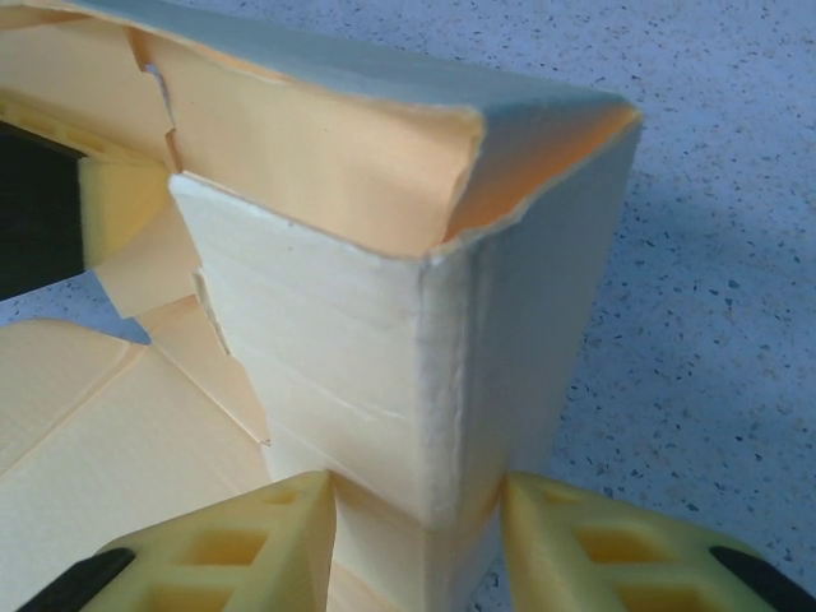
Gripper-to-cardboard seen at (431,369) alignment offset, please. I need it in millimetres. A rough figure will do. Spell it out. Right one millimetre, up thirty-nine millimetres
